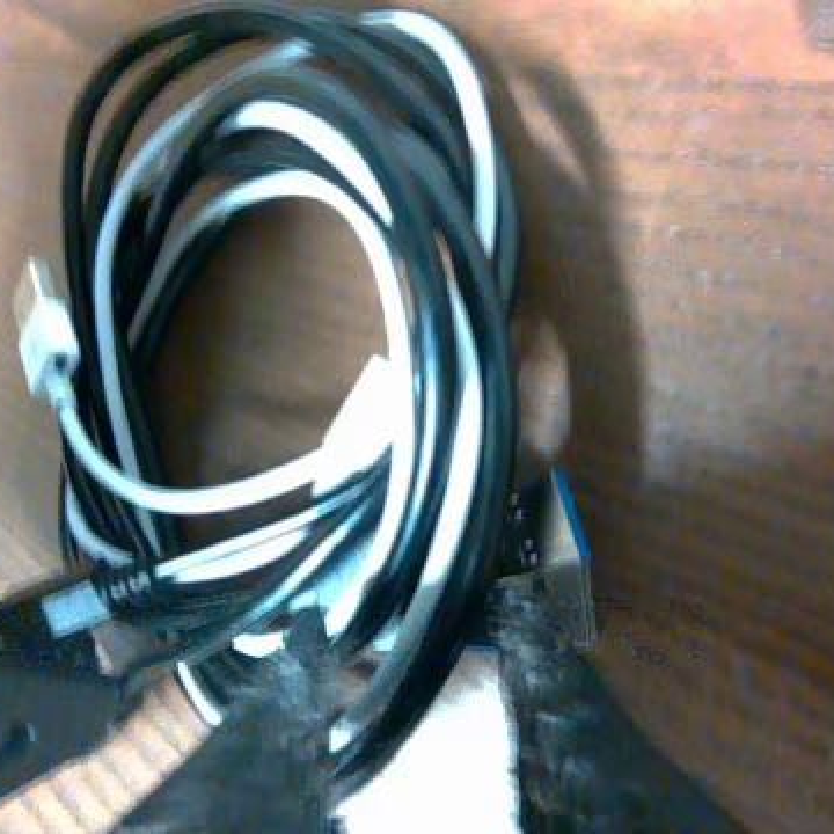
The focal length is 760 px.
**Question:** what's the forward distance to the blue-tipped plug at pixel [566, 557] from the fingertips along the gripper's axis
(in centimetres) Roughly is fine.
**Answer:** around 1 centimetre

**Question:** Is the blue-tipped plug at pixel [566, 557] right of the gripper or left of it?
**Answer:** right

